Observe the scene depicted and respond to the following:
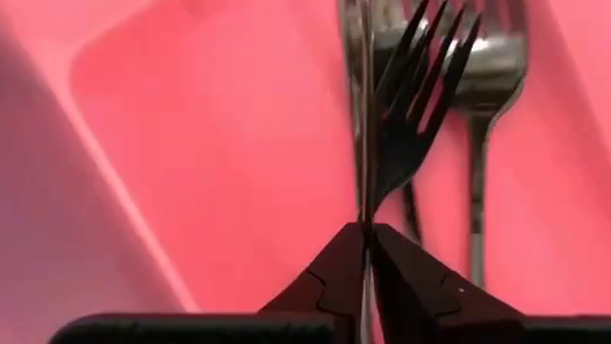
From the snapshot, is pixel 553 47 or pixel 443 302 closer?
pixel 443 302

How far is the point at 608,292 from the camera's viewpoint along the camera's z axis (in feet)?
0.421

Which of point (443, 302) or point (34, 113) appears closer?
point (443, 302)

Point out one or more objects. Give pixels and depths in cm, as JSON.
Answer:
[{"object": "dark metal fork", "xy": [414, 102], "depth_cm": 11.7}]

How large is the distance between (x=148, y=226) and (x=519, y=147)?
5.64 inches

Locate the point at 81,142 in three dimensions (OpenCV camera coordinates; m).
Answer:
(-0.085, -0.011, 0.150)

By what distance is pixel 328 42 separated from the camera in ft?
0.424

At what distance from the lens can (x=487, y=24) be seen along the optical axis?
0.111m

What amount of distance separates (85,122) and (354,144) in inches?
4.08

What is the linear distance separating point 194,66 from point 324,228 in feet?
0.249

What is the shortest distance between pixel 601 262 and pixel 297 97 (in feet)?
0.407

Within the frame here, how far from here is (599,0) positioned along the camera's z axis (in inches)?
4.45

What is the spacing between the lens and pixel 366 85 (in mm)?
120

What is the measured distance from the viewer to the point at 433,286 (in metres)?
0.066

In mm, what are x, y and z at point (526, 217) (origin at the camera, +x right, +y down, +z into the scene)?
(80, 17, 130)

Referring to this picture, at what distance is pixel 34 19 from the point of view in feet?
0.487

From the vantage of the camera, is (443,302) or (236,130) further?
(236,130)

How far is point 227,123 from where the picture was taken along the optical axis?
0.141 metres
